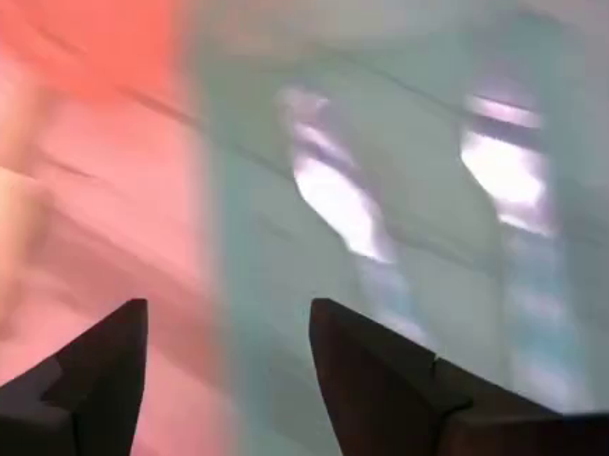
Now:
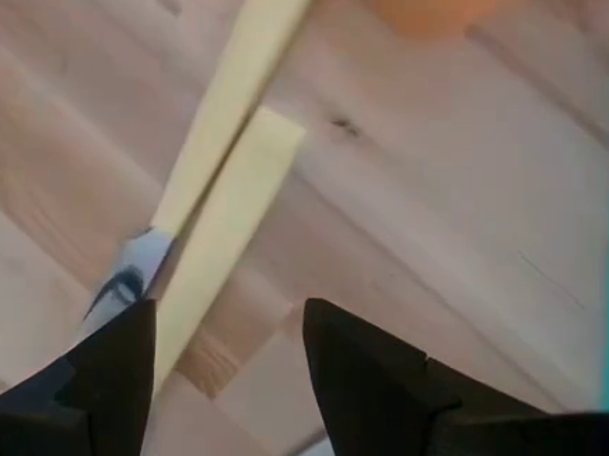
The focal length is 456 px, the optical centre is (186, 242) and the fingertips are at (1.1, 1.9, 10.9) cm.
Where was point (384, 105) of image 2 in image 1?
[93, 154]
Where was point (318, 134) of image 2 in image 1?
[63, 183]
